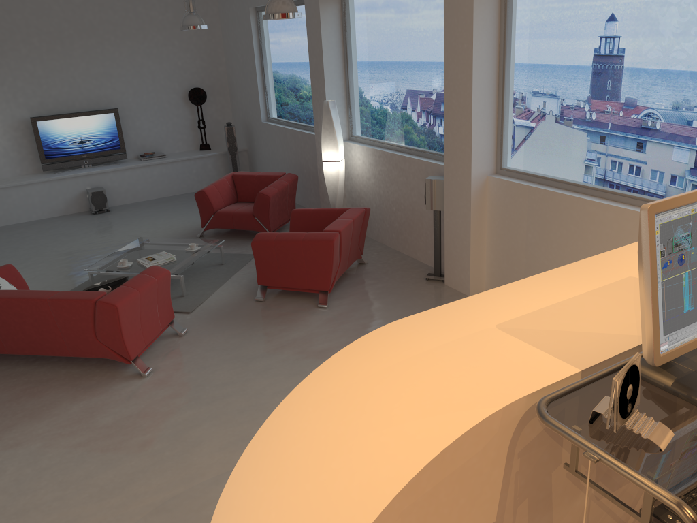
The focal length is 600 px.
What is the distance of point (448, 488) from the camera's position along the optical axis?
135 cm

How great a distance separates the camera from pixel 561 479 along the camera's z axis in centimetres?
158

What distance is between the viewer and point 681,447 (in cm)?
121

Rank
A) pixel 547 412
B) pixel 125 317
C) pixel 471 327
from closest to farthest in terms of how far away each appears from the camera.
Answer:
pixel 547 412 → pixel 471 327 → pixel 125 317

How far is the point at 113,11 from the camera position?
395 inches

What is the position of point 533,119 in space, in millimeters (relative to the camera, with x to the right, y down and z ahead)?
(1604, -1232, 5240)

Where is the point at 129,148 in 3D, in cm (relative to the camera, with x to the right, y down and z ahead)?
(-391, -201, 1078)

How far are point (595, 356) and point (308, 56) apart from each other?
7.81 metres

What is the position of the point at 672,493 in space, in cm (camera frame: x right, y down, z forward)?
(59, 42, 109)

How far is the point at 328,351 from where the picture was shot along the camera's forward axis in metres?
5.18

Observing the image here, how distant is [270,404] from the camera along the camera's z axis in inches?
177

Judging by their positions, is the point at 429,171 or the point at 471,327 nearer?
the point at 471,327

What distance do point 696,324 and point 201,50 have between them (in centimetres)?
1091

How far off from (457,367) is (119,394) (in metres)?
3.90

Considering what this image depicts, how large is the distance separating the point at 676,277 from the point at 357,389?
79cm

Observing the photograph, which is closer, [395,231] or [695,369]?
[695,369]

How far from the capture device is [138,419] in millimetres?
4405

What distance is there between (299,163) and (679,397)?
8.32 meters

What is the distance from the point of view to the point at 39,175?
993 cm

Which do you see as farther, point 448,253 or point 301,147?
point 301,147

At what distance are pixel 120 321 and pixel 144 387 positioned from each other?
0.57m

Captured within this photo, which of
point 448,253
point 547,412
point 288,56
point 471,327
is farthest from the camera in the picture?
point 288,56

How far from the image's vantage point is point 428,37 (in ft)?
20.4
